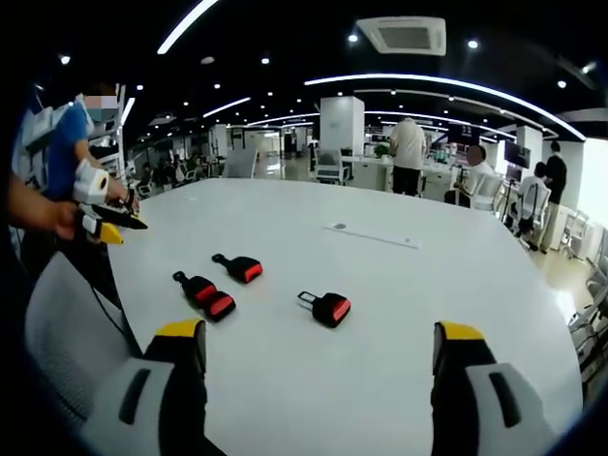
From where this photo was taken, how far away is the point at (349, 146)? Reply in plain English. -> The camera sees the point at (349, 146) at a depth of 16.5 ft.
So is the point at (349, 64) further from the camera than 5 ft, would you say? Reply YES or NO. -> YES
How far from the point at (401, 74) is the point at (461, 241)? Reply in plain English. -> The Euclidean distance from the point at (461, 241) to the point at (401, 74) measures 14.7 ft.
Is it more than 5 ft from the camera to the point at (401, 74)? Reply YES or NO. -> YES
